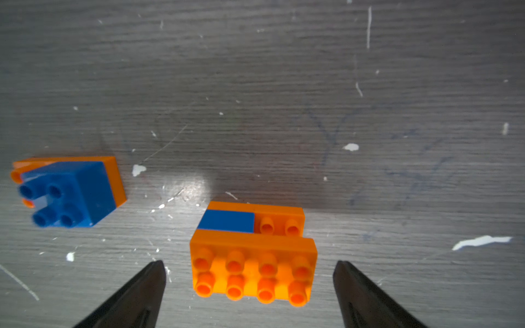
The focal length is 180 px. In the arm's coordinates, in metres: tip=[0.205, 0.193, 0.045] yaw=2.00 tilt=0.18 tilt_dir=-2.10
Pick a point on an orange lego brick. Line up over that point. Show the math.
Orange lego brick: at (277, 220)
Spot straight below the gripper: (256, 269)
Gap right in the image ≈ 0.011 m
Gap up in the image ≈ 0.015 m
Image right, in the arm's axes = (cos(yaw), sin(yaw)) = (cos(2.00), sin(2.00)) = (-0.416, 0.909)
Image up, in the arm's axes = (-sin(yaw), cos(yaw)) = (-0.909, -0.416)
Move = gap right × image right + gap up × image up = 0.011 × (-0.416, 0.909) + 0.015 × (-0.909, -0.416) = (-0.018, 0.004) m
New position = tip + move = (0.205, 0.193) + (-0.018, 0.004) = (0.187, 0.197) m
Length of the move = √((-0.018)² + 0.004²) = 0.018 m
Lined up before the move (within 0.02 m)? 0.018 < 0.02, so yes
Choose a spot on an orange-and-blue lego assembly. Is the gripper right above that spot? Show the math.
Orange-and-blue lego assembly: at (261, 263)
Spot straight below the gripper: (256, 269)
Gap right in the image ≈ 0.003 m
Gap up in the image ≈ 0.012 m
Image right, in the arm's axes = (cos(yaw), sin(yaw)) = (cos(2.00), sin(2.00)) = (-0.416, 0.909)
Image up, in the arm's axes = (-sin(yaw), cos(yaw)) = (-0.909, -0.416)
Move = gap right × image right + gap up × image up = 0.003 × (-0.416, 0.909) + 0.012 × (-0.909, -0.416) = (-0.012, -0.002) m
New position = tip + move = (0.205, 0.193) + (-0.012, -0.002) = (0.193, 0.191) m
Length of the move = √((-0.012)² + (-0.002)²) = 0.012 m
Lined up (within 0.02 m)? 0.012 < 0.02, so yes
